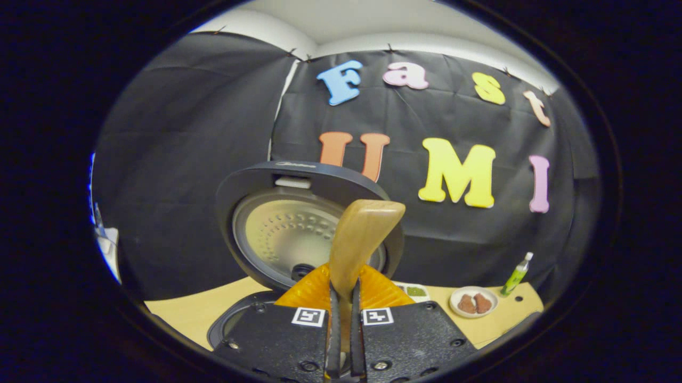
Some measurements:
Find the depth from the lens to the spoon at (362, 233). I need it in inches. That's 3.4 in.
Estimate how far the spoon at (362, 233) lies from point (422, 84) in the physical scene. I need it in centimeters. Somewhere around 87.8 cm.
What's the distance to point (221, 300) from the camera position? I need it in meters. I'd estimate 0.293 m.
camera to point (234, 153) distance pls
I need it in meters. The camera is 0.566 m from point (234, 153).
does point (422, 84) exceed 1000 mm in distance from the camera no
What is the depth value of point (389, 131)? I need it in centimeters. Roughly 63.8 cm from the viewpoint.
